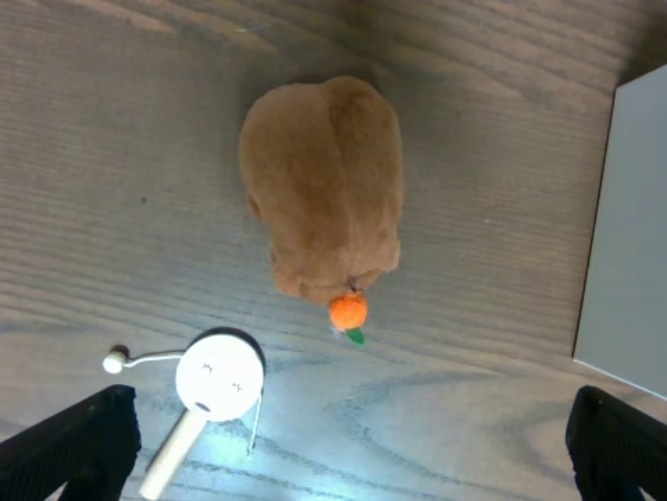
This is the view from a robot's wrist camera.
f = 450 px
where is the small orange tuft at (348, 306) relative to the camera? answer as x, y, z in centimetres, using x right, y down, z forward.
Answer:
(0.0, 2.9, 23.4)
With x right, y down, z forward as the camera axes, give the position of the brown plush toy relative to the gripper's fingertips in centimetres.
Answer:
(-1.1, -8.0, 10.1)
